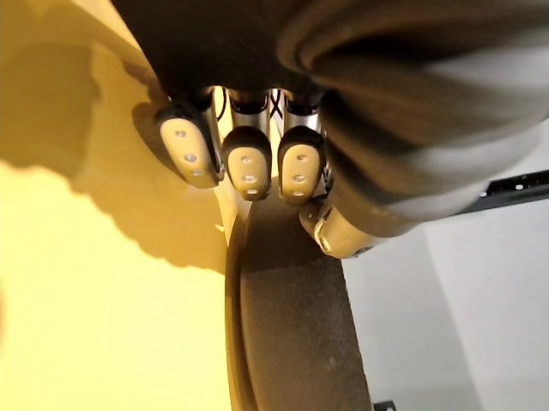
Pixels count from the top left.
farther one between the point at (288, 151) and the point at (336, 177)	point at (288, 151)
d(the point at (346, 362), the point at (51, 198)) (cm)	11.6
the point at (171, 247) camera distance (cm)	10.2
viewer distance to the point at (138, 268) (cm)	8.9
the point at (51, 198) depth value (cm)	7.3
